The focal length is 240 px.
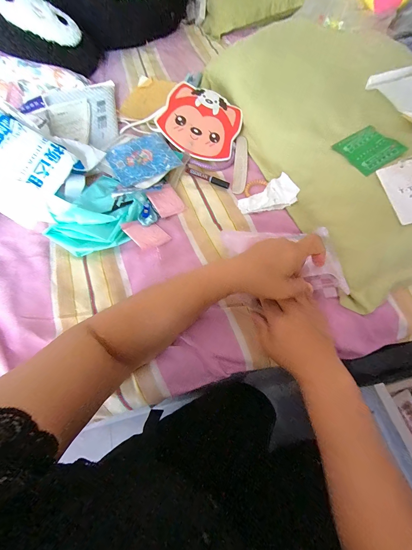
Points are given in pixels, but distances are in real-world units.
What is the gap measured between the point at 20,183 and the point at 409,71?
2.298ft

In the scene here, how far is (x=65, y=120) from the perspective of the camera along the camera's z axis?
0.557 m

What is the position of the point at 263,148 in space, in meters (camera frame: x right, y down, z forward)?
(0.117, -0.258, 0.485)

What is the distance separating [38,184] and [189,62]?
62.8 centimetres

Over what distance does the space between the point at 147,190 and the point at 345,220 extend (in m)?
0.336

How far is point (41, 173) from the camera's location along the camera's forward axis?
38.7 centimetres

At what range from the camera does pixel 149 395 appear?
31.6 cm

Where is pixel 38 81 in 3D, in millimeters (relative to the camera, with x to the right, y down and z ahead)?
(-422, -488, 602)

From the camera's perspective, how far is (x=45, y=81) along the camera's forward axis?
607 mm

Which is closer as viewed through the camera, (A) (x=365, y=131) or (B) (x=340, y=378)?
(B) (x=340, y=378)

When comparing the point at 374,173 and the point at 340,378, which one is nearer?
the point at 340,378

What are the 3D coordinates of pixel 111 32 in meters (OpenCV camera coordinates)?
(-0.283, -0.728, 0.715)

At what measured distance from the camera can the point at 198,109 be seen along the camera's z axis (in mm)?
507

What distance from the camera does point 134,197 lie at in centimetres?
42.1

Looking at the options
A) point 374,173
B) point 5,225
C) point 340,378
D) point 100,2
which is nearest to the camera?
point 340,378

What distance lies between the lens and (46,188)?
1.304 ft

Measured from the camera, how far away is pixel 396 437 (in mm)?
352

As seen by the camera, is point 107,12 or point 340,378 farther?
point 107,12

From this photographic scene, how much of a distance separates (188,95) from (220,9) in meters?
0.648

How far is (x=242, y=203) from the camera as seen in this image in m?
0.437

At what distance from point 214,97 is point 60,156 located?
1.144 feet

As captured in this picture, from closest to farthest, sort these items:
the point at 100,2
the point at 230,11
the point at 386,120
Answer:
the point at 386,120
the point at 100,2
the point at 230,11
